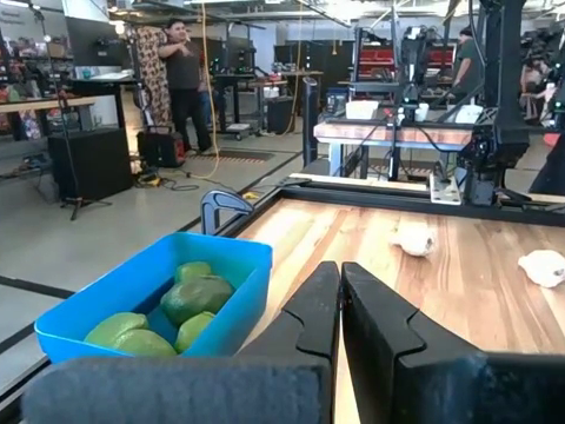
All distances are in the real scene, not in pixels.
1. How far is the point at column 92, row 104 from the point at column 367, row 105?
289 cm
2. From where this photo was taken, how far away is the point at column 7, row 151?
329 cm
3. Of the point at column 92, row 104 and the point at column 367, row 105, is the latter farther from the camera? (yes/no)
no
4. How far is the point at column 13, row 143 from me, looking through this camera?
338 cm
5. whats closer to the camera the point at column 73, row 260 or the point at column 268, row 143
the point at column 73, row 260
